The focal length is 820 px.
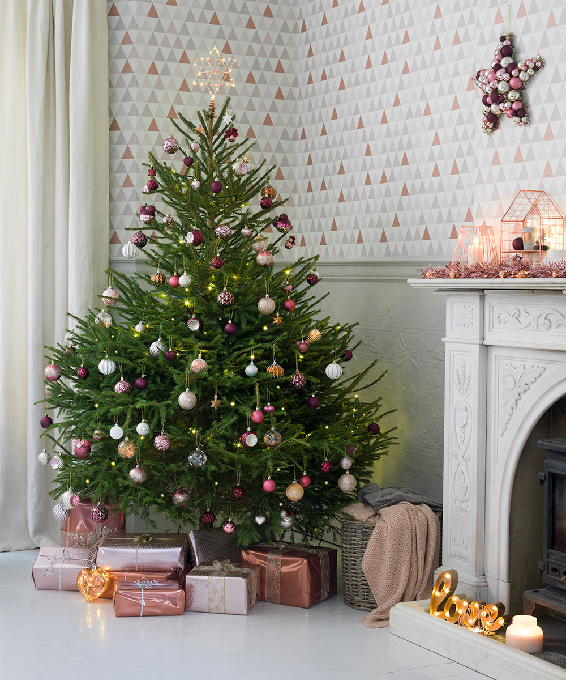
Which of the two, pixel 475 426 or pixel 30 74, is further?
pixel 30 74

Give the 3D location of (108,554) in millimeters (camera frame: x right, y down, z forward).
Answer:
(-666, 817, 3111)

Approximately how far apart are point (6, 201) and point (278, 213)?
1.36 meters

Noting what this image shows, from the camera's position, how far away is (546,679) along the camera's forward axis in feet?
7.34

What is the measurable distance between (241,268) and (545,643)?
1.69 m

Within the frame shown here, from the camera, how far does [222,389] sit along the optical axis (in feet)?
10.0

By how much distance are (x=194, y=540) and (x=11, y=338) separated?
1371 millimetres

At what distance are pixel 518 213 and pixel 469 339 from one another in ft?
1.68

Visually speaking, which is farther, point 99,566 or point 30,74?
point 30,74

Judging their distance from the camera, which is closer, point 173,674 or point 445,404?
point 173,674

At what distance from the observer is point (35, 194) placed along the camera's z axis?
3.78 meters

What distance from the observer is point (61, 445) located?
11.5ft

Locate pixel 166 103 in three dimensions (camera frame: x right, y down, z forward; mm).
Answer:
(-566, -1150, 3973)

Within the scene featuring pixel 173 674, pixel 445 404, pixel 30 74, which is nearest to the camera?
pixel 173 674

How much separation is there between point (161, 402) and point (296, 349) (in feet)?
1.82

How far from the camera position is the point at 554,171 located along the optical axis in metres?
2.79

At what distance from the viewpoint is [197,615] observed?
2982 millimetres

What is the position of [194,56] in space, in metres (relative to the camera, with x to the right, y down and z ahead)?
(-0.44, -1.40, 4.05)

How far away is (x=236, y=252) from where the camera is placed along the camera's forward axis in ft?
10.7

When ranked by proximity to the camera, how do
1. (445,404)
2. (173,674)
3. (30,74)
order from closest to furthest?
1. (173,674)
2. (445,404)
3. (30,74)

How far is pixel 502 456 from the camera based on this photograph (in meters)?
2.72

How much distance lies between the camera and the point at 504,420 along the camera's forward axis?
2.71 metres

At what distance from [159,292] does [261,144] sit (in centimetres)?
134
